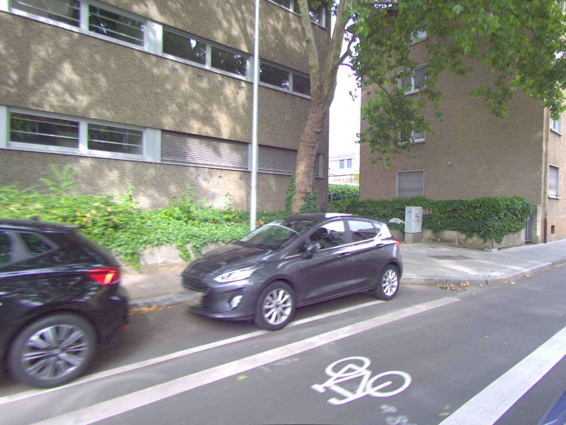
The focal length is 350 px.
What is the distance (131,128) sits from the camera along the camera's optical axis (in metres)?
12.7

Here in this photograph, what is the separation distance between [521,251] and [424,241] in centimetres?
316

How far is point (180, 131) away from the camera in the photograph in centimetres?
1365

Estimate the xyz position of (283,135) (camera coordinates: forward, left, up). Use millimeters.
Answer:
(16518, -59, 3513)

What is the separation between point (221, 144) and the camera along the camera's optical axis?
14.8 m

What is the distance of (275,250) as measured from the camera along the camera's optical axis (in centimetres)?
470

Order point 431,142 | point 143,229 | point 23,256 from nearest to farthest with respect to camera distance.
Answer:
point 23,256, point 143,229, point 431,142

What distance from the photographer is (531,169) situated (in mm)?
15081

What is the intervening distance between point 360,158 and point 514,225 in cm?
1166

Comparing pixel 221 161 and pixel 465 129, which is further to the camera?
pixel 465 129

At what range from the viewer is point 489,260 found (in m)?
9.80

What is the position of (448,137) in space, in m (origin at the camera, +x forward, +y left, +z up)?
(18.95, -9.12, 4.00)

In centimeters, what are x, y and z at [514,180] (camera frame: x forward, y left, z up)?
(1559, -1062, 143)

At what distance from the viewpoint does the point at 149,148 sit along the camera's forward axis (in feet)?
42.4

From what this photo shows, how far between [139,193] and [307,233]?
9485mm

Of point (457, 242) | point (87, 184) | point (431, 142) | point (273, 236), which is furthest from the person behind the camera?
point (431, 142)

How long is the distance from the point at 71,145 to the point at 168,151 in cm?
345

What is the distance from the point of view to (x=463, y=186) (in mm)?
17431

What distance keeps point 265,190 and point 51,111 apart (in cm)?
822

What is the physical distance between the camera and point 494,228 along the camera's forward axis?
11.5 m

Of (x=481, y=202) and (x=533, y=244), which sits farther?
(x=533, y=244)

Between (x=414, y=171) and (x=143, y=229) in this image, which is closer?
(x=143, y=229)

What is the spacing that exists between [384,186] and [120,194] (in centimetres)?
1551
